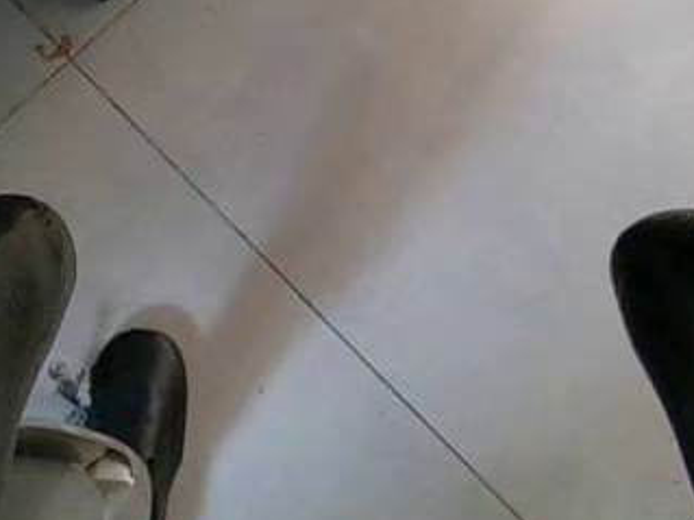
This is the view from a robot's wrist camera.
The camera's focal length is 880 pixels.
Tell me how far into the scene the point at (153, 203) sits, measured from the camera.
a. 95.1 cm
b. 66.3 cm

b

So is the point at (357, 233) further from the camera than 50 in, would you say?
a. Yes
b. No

b

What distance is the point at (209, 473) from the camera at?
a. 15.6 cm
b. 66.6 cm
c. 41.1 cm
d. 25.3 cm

b

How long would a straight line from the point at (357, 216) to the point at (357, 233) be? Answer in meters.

0.013 m.

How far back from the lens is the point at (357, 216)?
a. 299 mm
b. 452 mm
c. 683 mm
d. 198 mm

c

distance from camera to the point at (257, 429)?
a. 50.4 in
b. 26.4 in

b

